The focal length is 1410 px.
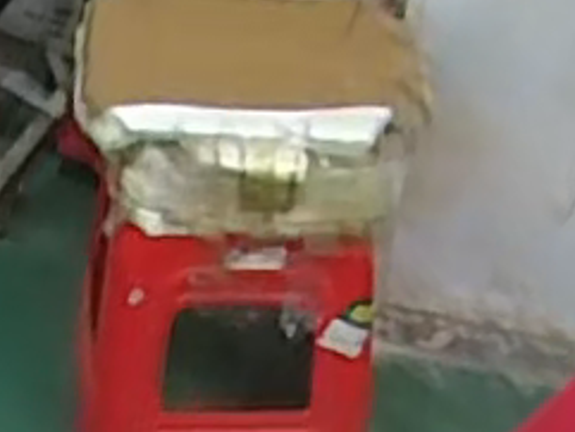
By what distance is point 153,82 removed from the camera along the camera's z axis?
140.4 centimetres

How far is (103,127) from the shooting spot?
1353 mm

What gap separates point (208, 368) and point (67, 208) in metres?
0.417

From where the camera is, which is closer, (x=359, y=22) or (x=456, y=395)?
(x=359, y=22)

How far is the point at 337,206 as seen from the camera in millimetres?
1430

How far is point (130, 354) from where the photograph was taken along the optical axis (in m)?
1.560

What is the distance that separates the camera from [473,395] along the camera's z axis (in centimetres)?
182.9

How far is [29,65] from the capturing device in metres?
1.908

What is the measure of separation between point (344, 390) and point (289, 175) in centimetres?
36.0

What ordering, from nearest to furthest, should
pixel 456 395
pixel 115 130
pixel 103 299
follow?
pixel 115 130
pixel 103 299
pixel 456 395

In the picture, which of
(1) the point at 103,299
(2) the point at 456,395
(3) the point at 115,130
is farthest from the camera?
(2) the point at 456,395

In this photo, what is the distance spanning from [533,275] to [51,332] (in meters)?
0.620

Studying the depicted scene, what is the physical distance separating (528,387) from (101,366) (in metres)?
0.597

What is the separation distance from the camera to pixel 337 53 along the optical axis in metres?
1.449

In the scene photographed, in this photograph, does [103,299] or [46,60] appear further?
[46,60]

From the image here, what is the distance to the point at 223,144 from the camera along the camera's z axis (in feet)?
4.448

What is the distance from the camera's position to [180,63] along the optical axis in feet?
4.602

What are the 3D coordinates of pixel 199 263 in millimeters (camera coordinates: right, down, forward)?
(-91, 49, 1454)

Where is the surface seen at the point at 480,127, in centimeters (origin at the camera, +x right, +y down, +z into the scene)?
(20.5, -9.4, 154.8)

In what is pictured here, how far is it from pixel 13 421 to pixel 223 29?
0.654 metres

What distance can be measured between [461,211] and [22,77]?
646 millimetres

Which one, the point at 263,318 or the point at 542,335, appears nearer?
the point at 263,318

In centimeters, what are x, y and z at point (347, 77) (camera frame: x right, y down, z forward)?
(6.0, -14.0, 145.9)
